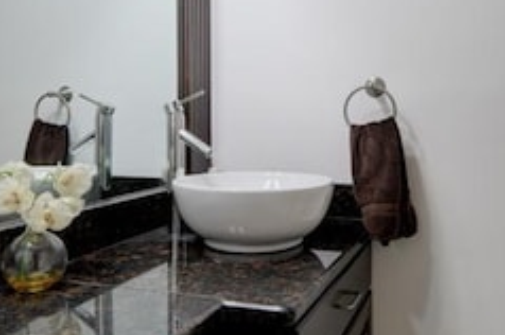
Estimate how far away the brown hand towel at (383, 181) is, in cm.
156.9
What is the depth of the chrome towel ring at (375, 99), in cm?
163.5
